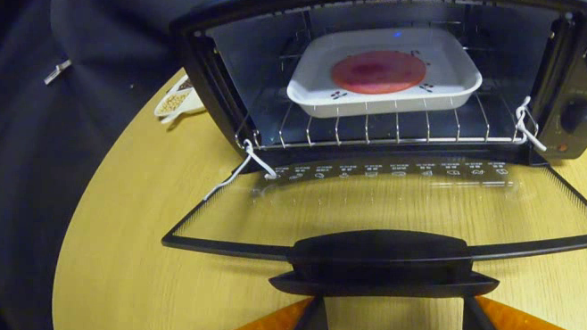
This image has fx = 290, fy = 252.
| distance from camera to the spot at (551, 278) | 14 centimetres |
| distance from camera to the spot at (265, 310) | 20 centimetres |
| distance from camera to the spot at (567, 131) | 15 centimetres |
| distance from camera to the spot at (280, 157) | 27 centimetres |
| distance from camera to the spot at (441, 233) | 19 centimetres |
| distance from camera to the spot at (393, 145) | 22 centimetres |
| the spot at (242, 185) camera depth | 29 centimetres |
